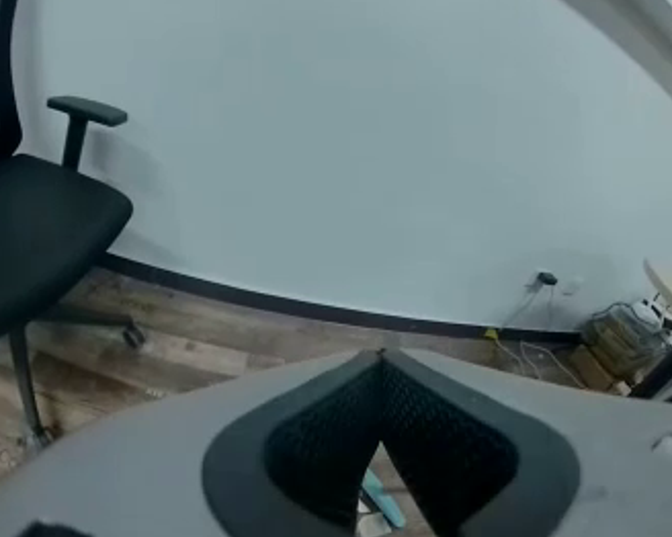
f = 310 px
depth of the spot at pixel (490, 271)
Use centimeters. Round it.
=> 113 cm
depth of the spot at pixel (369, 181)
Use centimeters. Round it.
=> 88 cm
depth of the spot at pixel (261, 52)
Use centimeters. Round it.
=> 65 cm
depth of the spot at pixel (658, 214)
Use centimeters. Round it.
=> 99 cm
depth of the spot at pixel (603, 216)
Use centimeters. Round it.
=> 99 cm
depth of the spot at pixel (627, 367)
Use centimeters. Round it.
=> 116 cm
